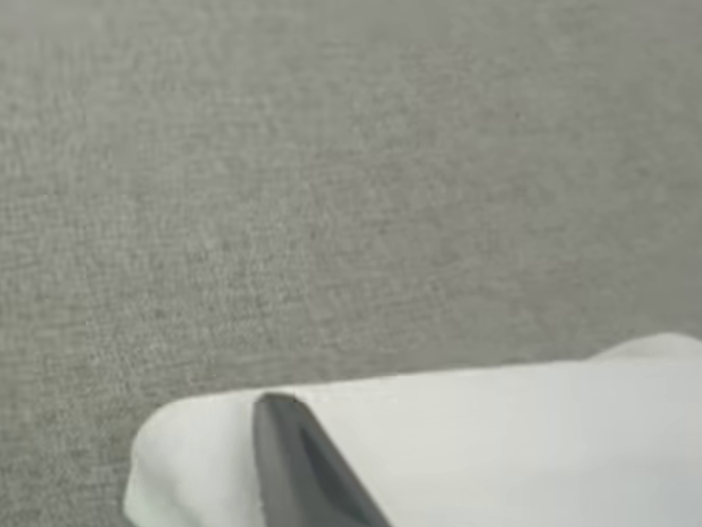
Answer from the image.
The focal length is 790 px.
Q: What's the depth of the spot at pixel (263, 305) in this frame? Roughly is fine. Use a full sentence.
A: The camera sees the spot at pixel (263, 305) at a depth of 14cm.
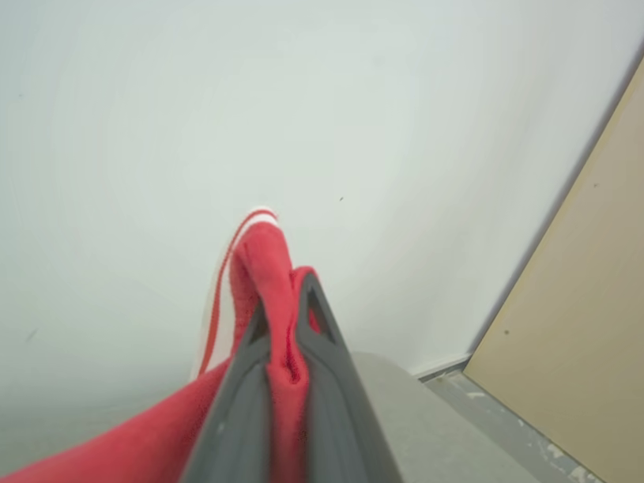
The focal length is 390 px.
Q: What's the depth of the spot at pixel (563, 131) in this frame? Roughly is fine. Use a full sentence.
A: The camera sees the spot at pixel (563, 131) at a depth of 92cm.
